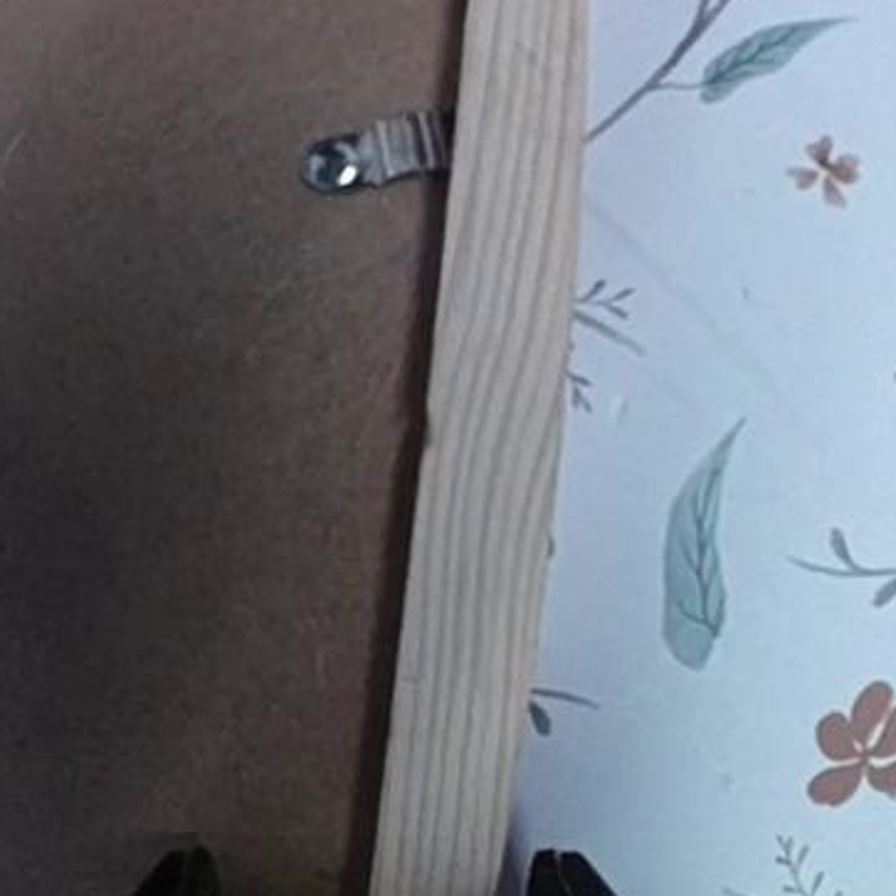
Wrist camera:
What's the overall length of the metal clip at (410, 144)?
1. 4.0 centimeters 2. 2.0 centimeters

2. 2.0 centimeters

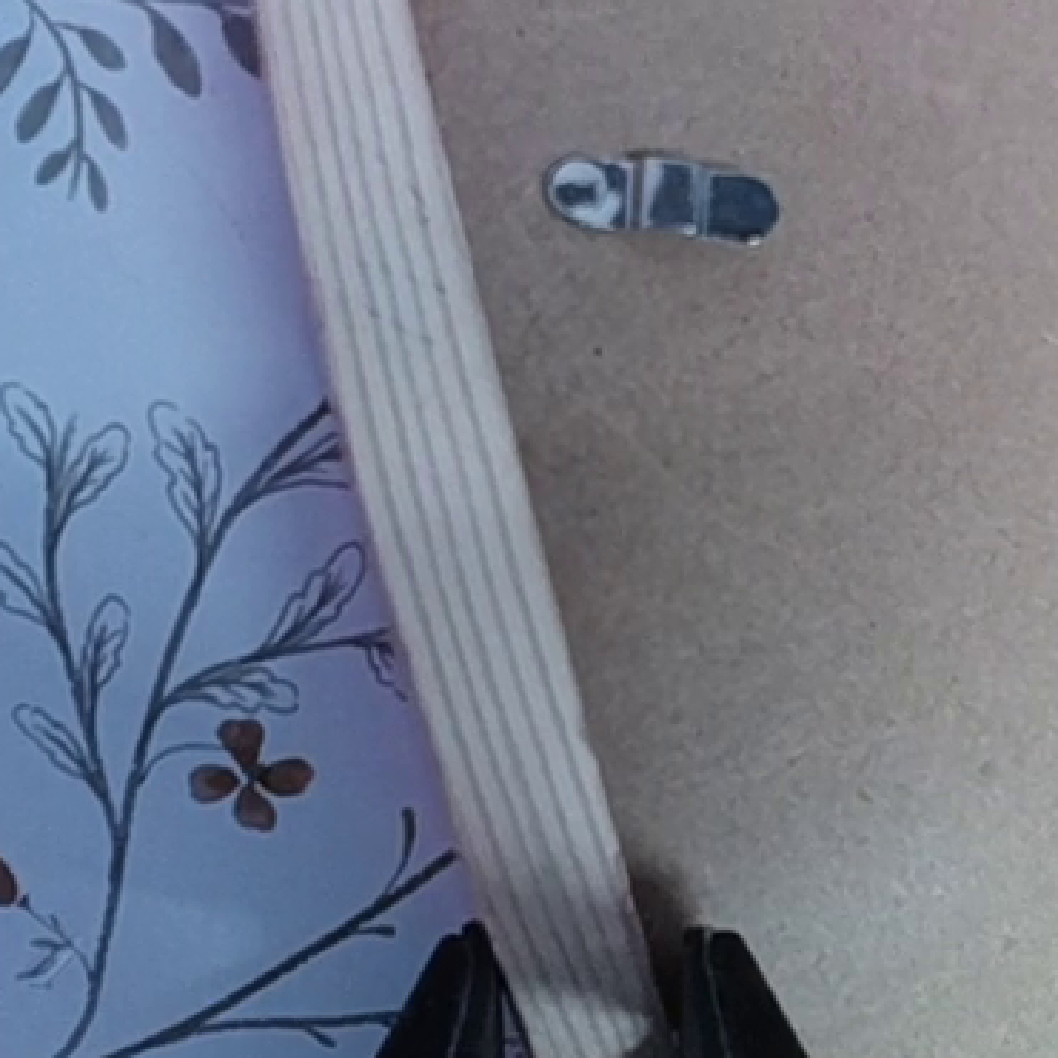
What's the overall length of the small metal turn clip at (643, 189)?
1. 0.8 centimeters 2. 1.4 centimeters 3. 2.5 centimeters

3. 2.5 centimeters

